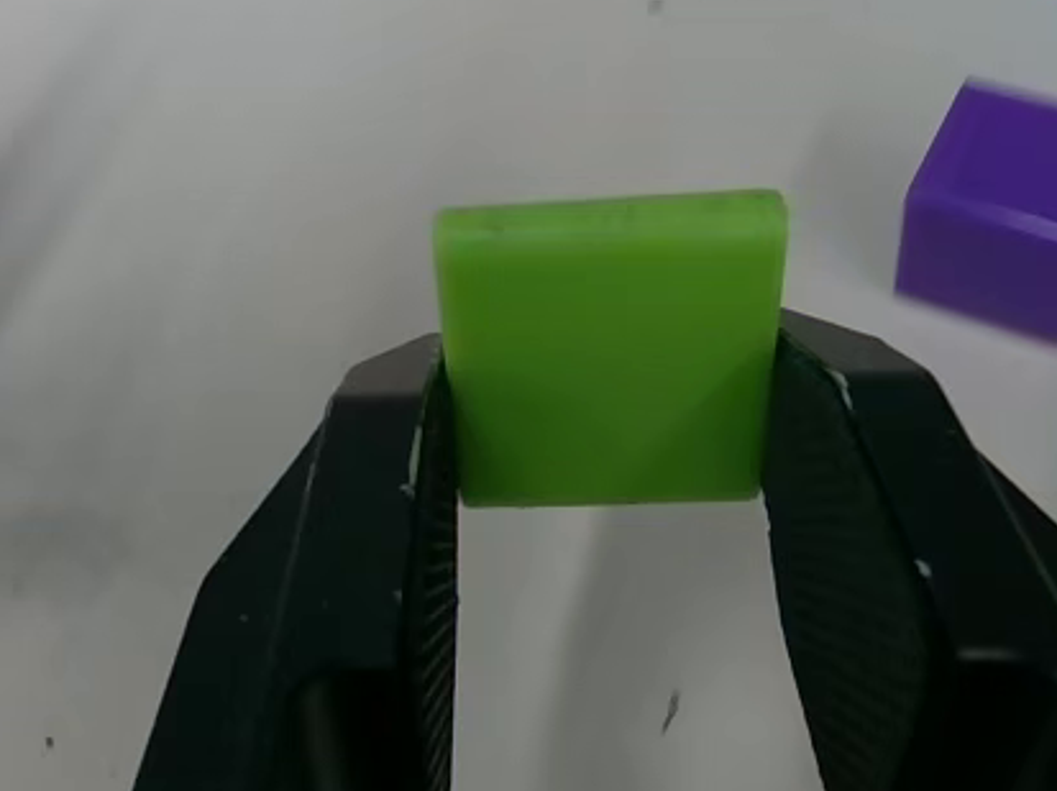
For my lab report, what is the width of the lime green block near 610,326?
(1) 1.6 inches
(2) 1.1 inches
(2)
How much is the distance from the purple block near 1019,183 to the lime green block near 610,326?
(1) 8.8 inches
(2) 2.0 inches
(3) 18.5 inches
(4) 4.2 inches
(4)
